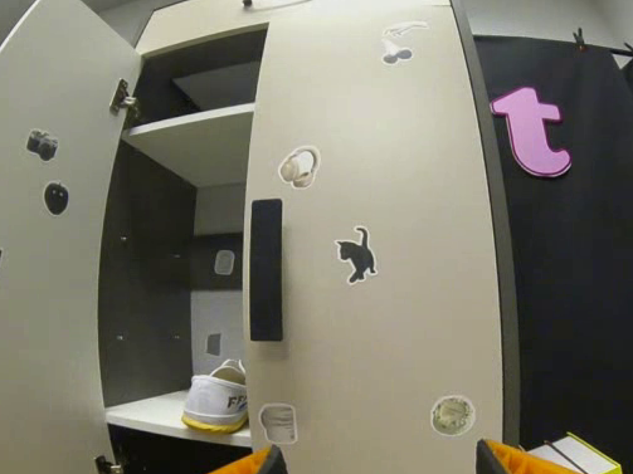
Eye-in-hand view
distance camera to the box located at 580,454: 38 centimetres
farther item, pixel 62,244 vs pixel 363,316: pixel 62,244
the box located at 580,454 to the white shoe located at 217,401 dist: 49 centimetres
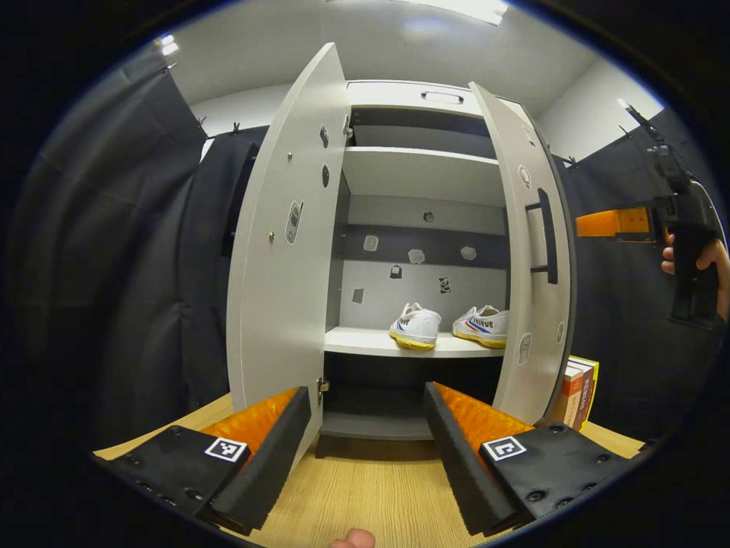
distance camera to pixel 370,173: 54 centimetres
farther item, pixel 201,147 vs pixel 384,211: pixel 201,147
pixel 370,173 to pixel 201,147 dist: 98 centimetres
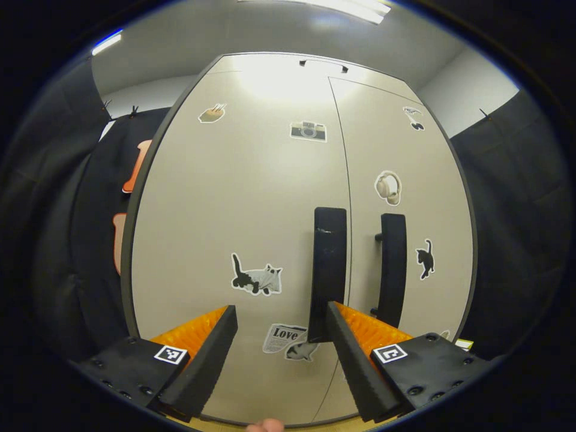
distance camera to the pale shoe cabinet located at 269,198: 21 centimetres
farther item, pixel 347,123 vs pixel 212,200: pixel 347,123
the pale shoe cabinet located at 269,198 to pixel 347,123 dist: 18 centimetres
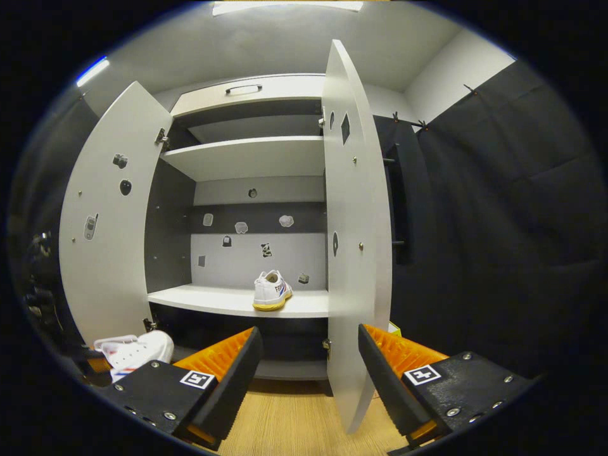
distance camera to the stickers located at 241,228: 69 centimetres
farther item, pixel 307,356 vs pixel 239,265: pixel 239,265
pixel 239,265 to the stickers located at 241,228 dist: 15 centimetres
